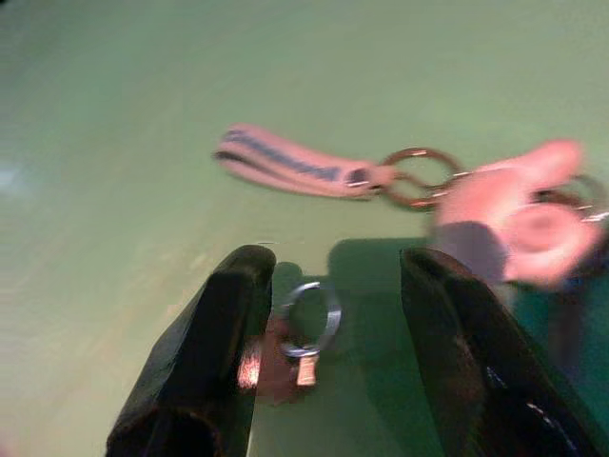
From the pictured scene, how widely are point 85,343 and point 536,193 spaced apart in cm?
17.6

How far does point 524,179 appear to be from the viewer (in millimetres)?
113

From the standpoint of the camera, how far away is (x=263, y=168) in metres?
0.160

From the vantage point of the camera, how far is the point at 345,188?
144 mm

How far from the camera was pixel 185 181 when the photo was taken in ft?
0.588

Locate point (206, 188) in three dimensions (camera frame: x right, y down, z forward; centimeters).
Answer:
(-4.6, -1.9, 17.3)

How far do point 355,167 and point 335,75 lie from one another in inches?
2.35

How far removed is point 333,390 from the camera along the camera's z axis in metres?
0.114

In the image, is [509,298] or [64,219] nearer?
[509,298]

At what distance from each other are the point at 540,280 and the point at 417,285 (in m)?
0.040

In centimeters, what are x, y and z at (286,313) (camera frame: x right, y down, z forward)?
(-0.8, 2.9, 13.3)

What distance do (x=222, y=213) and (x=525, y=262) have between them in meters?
0.114

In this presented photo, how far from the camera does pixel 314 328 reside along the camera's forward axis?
0.127 m

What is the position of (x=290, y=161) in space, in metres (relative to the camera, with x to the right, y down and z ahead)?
(-0.007, -0.028, 0.156)

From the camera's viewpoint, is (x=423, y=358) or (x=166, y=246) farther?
(x=166, y=246)

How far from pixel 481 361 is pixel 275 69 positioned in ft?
0.572

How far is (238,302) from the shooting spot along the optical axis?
0.072 m

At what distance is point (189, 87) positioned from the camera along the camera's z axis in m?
0.210

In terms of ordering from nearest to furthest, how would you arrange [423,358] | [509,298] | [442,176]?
[423,358]
[509,298]
[442,176]

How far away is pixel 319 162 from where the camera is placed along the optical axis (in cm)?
15.3

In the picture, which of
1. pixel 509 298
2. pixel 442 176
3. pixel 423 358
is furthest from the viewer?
pixel 442 176

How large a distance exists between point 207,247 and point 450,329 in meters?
0.113

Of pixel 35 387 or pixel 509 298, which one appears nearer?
pixel 509 298
